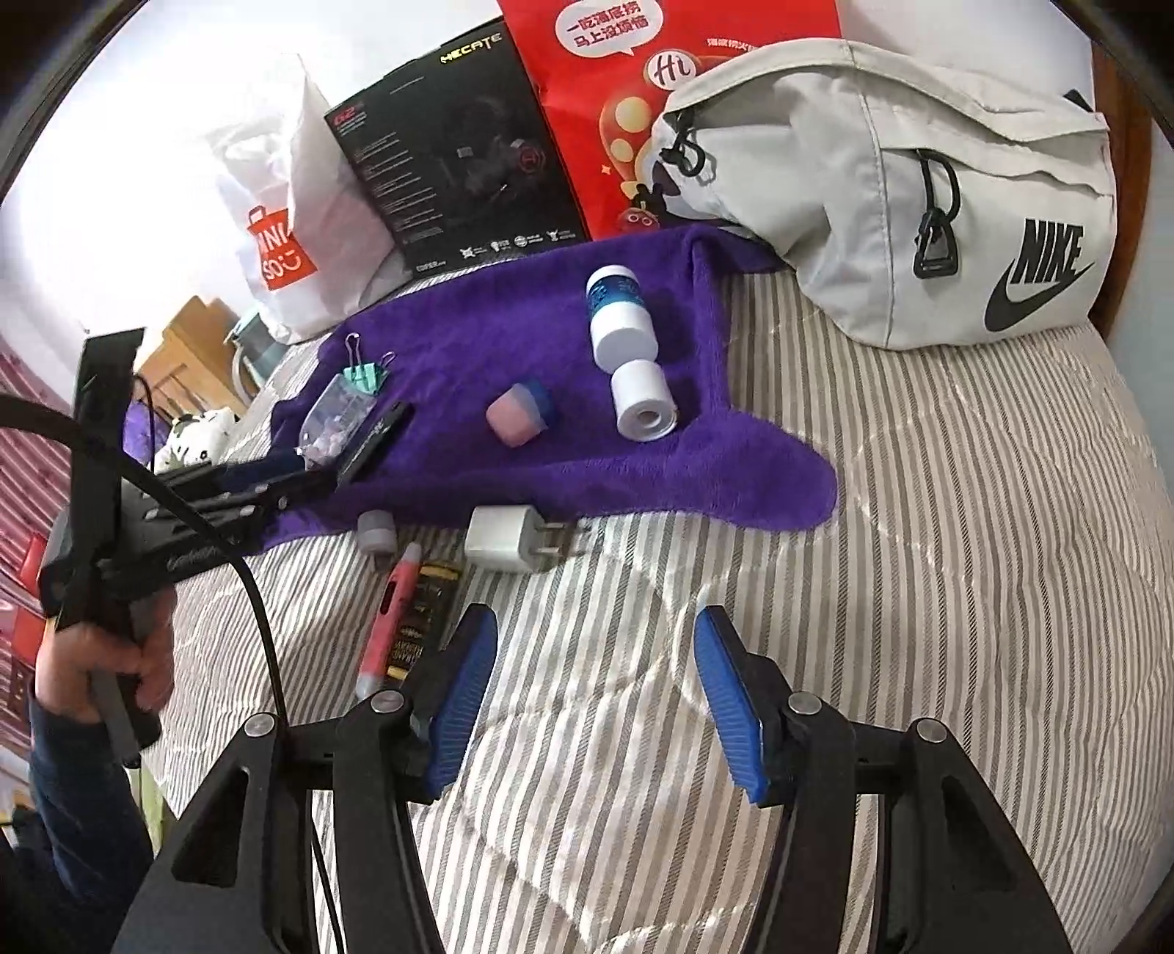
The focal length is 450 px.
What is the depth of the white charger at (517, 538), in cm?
21.1
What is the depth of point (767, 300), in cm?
26.8
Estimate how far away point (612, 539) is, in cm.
20.9
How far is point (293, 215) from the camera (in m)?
0.30
